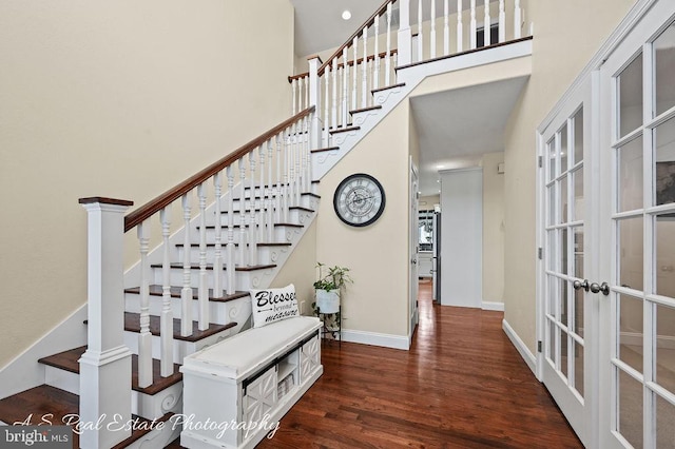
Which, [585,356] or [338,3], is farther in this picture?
[338,3]

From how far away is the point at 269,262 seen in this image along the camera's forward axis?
2352 millimetres

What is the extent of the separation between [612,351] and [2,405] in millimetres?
3080

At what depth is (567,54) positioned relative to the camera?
5.68ft

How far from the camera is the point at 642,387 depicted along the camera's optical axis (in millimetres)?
1077

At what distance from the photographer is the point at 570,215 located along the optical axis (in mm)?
1706

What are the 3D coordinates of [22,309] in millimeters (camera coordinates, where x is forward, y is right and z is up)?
(1653, -1872, -505)

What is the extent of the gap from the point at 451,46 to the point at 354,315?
4.36 meters

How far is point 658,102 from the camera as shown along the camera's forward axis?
3.38ft

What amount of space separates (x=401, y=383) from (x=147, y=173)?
8.84 ft

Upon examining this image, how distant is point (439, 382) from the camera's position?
2150 mm

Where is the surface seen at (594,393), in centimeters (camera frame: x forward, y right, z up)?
(136, 125, -83)

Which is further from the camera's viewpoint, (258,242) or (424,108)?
(424,108)

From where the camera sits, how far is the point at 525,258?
2549 mm

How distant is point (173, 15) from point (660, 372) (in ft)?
13.0

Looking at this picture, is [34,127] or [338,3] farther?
[338,3]

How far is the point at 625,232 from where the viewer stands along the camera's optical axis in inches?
47.7

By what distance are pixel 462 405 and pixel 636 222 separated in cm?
145

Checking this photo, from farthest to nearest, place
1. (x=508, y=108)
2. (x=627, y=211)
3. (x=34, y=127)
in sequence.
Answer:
(x=508, y=108) → (x=34, y=127) → (x=627, y=211)

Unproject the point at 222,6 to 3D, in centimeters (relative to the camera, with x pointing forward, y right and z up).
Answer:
(304, -126, 238)

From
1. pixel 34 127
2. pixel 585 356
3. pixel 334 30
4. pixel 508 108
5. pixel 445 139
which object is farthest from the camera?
pixel 334 30

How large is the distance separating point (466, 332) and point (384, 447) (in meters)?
2.27

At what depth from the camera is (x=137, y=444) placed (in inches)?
51.3
